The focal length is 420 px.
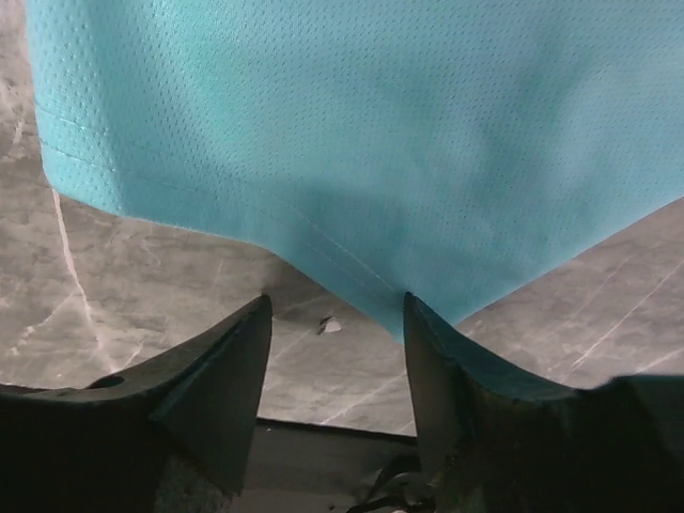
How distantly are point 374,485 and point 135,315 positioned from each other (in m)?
0.181

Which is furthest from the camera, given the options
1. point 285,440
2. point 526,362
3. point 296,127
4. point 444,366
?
point 285,440

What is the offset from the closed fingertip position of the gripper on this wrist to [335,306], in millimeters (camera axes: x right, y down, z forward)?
(0, 0, 4)

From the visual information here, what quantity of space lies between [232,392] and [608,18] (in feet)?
0.410

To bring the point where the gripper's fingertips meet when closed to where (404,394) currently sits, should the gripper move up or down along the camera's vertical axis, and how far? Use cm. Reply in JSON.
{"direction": "down", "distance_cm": 4.7}

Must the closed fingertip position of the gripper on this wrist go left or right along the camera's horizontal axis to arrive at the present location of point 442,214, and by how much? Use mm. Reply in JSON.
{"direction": "right", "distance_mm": 34}

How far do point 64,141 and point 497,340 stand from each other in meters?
0.160

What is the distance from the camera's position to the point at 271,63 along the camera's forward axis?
95 millimetres

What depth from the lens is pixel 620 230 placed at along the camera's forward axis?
0.454ft

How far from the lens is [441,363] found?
0.086 meters

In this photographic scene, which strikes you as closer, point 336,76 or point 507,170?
point 336,76

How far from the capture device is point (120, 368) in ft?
0.550

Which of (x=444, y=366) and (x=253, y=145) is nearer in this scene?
(x=444, y=366)

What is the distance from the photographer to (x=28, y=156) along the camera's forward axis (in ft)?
0.356

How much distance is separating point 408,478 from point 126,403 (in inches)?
8.71

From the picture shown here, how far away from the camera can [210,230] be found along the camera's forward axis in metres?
0.119

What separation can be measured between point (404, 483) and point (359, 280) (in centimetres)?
16.2

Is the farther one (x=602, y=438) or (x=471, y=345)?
(x=471, y=345)

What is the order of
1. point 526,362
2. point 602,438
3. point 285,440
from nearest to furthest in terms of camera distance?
point 602,438
point 526,362
point 285,440

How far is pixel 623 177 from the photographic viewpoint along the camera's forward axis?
125 mm

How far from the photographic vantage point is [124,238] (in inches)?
5.01

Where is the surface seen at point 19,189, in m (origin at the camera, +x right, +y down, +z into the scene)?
(-0.091, -0.018, 0.114)

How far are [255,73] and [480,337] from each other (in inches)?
5.12

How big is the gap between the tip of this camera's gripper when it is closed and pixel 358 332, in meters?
0.020

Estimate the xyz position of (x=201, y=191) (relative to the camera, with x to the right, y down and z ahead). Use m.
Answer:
(-0.040, -0.017, 0.111)

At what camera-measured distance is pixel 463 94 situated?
0.106 metres

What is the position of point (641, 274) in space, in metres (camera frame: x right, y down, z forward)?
(0.108, 0.007, 0.154)
